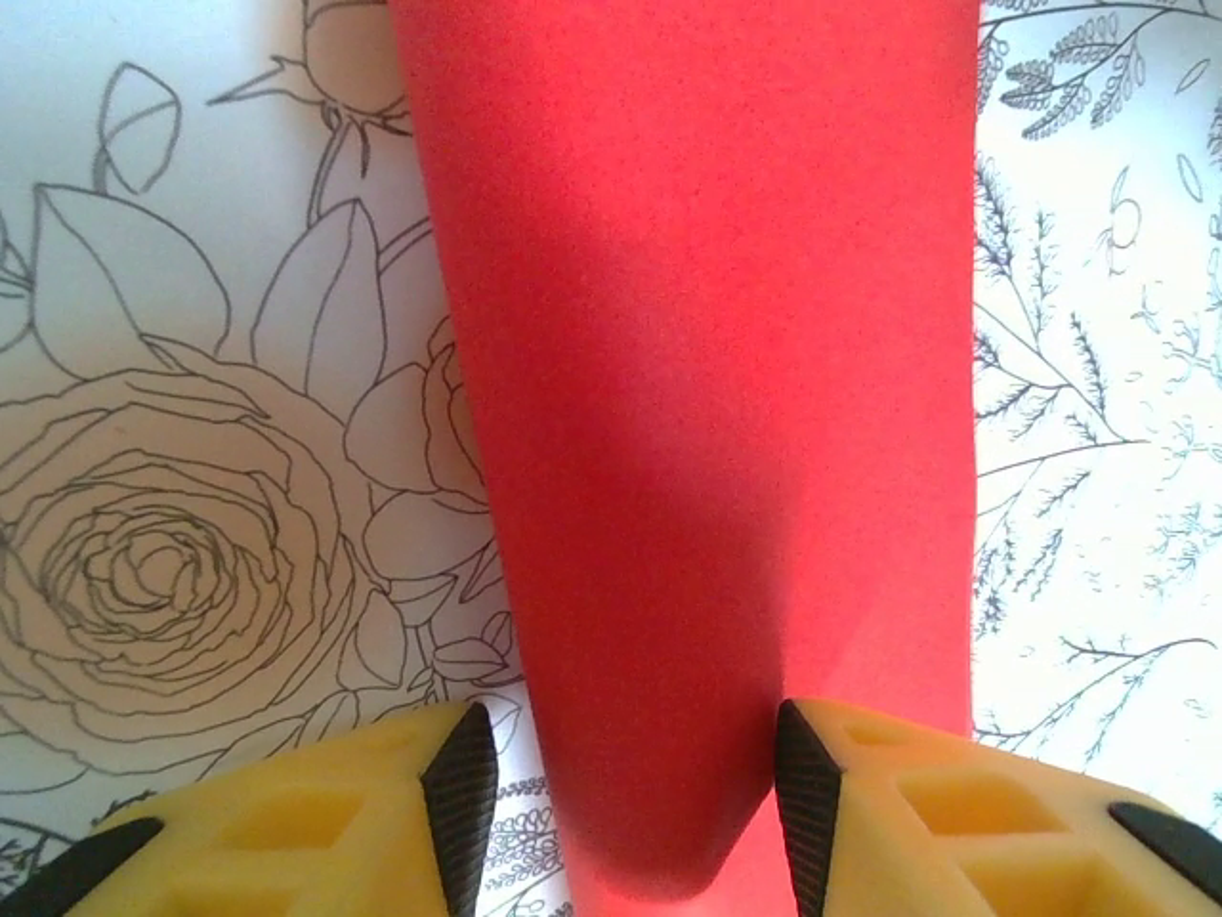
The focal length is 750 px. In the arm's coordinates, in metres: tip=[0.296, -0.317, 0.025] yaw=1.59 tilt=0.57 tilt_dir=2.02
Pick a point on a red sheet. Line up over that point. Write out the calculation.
Red sheet: at (701, 205)
Going straight down, the gripper lands at: (631, 732)
Gap right in the image ≈ 0.009 m
Gap up in the image ≈ 0.063 m
Image right, in the arm's axes = (cos(yaw), sin(yaw)) = (cos(1.59), sin(1.59)) = (-0.019, 1.000)
Image up, in the arm's axes = (-sin(yaw), cos(yaw)) = (-1.000, -0.019)
Move = gap right · image right + gap up · image up = 0.009 · (-0.019, 1.000) + 0.063 · (-1.000, -0.019) = (-0.063, 0.008) m
Goal = tip + move = (0.296, -0.317) + (-0.063, 0.008) = (0.233, -0.309) m
Length of the move = √((-0.063)² + 0.008²) = 0.064 m
Lined up to begin with (within 0.02 m)? 0.064 ≥ 0.02, so no
